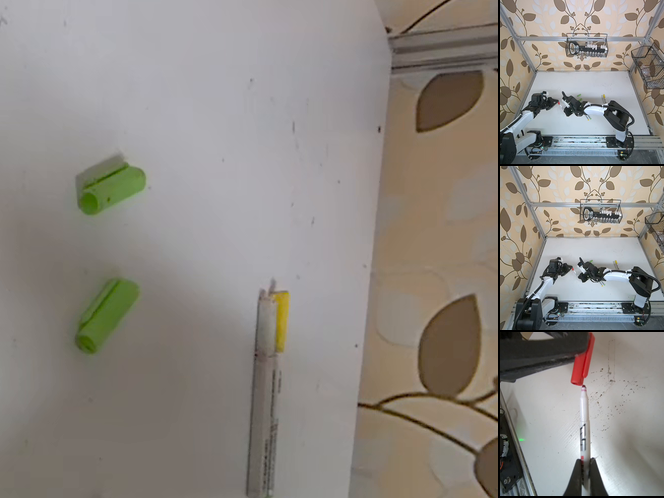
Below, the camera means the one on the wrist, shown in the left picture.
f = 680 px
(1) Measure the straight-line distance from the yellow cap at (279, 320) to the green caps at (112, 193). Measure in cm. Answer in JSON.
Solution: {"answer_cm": 24.3}
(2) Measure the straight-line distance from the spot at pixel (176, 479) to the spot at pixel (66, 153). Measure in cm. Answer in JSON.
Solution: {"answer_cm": 19.5}
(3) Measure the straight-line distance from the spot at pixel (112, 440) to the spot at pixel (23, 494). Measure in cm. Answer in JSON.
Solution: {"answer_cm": 6.8}
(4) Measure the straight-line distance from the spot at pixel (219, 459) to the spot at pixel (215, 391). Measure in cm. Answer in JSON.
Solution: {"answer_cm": 4.2}
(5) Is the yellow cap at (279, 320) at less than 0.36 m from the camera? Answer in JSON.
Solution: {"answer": false}
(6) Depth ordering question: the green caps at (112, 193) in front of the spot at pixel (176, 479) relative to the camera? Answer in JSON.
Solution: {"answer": true}
